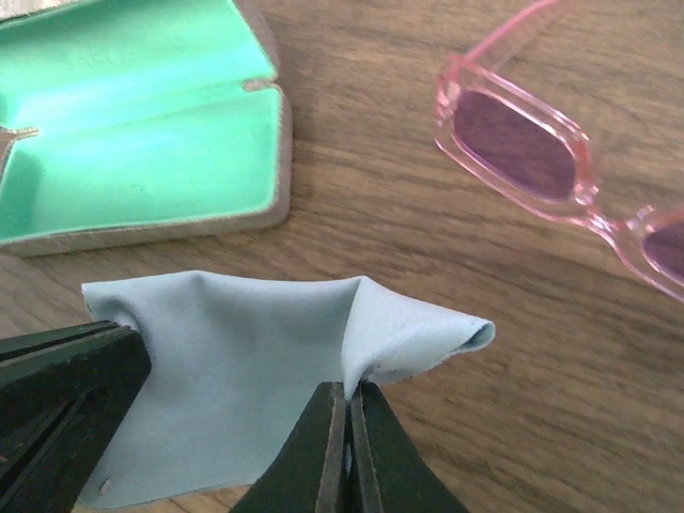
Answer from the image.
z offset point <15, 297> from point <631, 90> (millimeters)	48
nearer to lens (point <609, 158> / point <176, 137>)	point <609, 158>
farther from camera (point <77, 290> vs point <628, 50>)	point <77, 290>
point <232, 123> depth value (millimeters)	204
